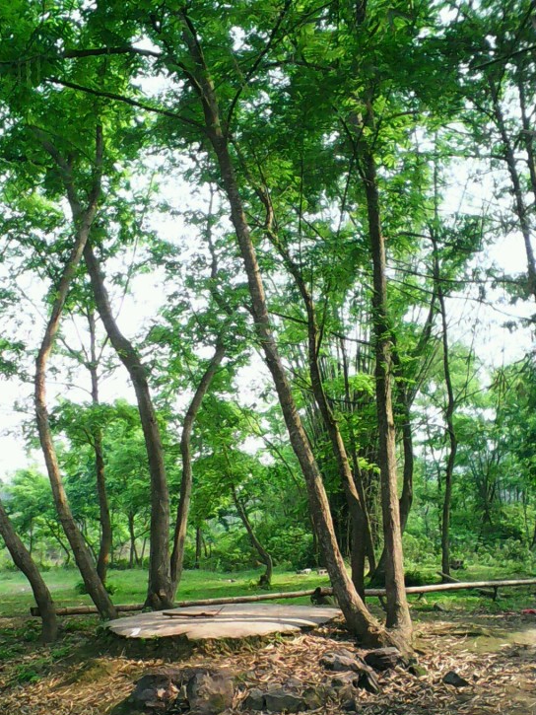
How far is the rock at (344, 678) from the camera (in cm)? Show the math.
Opposite edges: (330, 680), (358, 677)
Physical span ~ 22.4 cm
Span in pixels = sqrt((358 - 330)**2 + (680 - 677)**2) = 28 px
Focal length ~ 630 px
Distance from the camera = focal length * physical span / span in pixels = 630 * 22.4 / 28 = 504.0 cm
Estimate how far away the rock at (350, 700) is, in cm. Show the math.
Opposite edges: (349, 686), (349, 712)
Physical span ~ 20.0 cm
Span in pixels = 712 - 686 = 26 px
Distance from the camera = focal length * physical span / span in pixels = 630 * 20.0 / 26 = 484.6 cm
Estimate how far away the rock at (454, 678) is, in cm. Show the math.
Opposite edges: (445, 673), (466, 686)
Physical span ~ 20.2 cm
Span in pixels = sqrt((466 - 445)**2 + (686 - 673)**2) = 25 px
Distance from the camera = focal length * physical span / span in pixels = 630 * 20.2 / 25 = 509.0 cm
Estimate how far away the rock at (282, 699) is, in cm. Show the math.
Opposite edges: (263, 704), (306, 704)
Physical span ~ 32.8 cm
Span in pixels = 306 - 263 = 43 px
Distance from the camera = focal length * physical span / span in pixels = 630 * 32.8 / 43 = 480.6 cm
